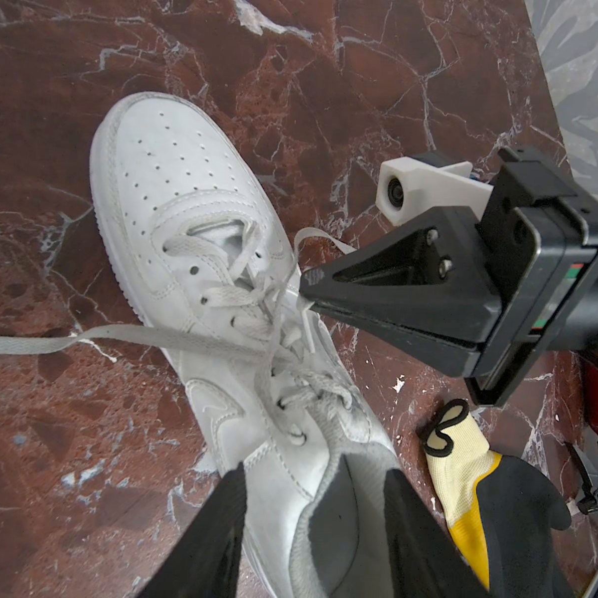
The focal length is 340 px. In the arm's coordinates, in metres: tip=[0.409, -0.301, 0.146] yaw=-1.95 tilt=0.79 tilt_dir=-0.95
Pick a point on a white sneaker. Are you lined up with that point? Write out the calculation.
White sneaker: at (188, 221)
Where the gripper would land if lowered vertically: (264, 459)
Gap right in the picture ≈ -0.029 m
Gap up in the picture ≈ 0.091 m
Picture right, in the arm's axes = (cos(yaw), sin(yaw)) = (cos(-1.95), sin(-1.95)) = (-0.370, -0.929)
Picture up, in the arm's axes = (-sin(yaw), cos(yaw)) = (0.929, -0.370)
Move = gap right · picture right + gap up · picture up = -0.029 · (-0.370, -0.929) + 0.091 · (0.929, -0.370) = (0.095, -0.007) m
New position = tip + move = (0.409, -0.301) + (0.095, -0.007) = (0.504, -0.308) m
Distance to move = √(0.095² + (-0.007)²) = 0.095 m
Lined up (within 0.02 m)? 0.095 ≥ 0.02, so no
